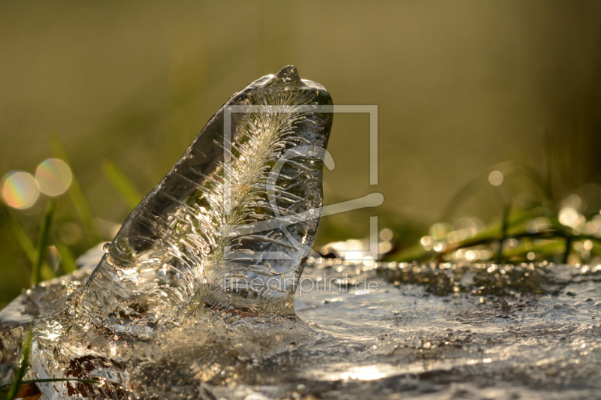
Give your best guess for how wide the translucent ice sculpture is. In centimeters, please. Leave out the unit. 4.5
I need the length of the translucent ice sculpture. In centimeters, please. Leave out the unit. 8.5
